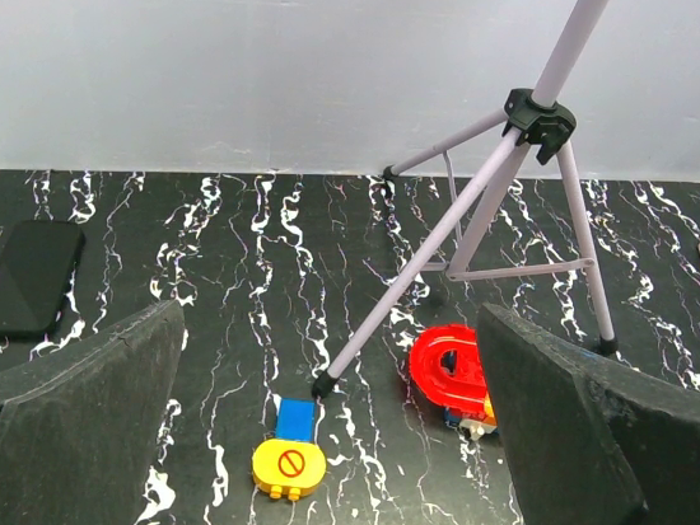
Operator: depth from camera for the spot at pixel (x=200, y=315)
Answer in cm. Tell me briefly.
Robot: Seen from the camera, the spot at pixel (x=200, y=315) lies at a depth of 54.3 cm.
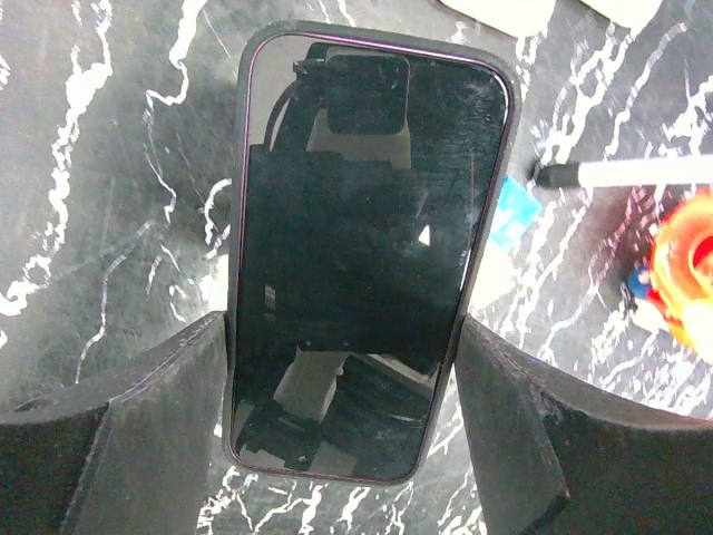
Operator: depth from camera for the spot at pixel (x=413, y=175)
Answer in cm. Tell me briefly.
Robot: Seen from the camera, the spot at pixel (x=413, y=175) lies at a depth of 11.9 cm.
